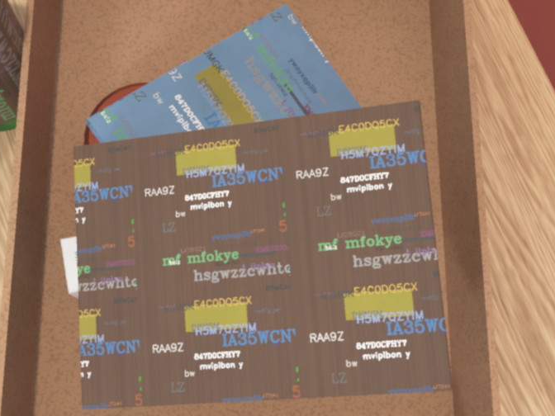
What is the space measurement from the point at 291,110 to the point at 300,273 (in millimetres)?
162

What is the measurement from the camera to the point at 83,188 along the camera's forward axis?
16.32 inches

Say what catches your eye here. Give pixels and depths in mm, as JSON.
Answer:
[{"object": "box", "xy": [260, 262], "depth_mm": 388}]

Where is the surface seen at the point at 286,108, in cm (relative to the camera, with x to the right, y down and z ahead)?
(0.7, -7.0, 50.6)

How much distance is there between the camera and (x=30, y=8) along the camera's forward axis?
18.43 inches

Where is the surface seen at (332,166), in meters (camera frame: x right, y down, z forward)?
(0.030, -0.023, 0.388)

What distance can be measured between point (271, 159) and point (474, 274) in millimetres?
166

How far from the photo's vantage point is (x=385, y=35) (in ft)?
1.86

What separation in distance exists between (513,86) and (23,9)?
15.22 inches

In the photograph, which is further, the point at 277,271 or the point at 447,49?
the point at 447,49

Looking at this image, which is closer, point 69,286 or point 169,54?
point 69,286

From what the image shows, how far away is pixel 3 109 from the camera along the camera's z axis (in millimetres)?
489

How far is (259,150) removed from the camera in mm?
397

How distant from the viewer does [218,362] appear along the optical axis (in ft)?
1.26

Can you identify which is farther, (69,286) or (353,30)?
(353,30)

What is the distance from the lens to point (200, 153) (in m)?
0.40

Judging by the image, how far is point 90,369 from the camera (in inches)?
15.67

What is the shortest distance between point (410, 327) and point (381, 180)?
0.08 m
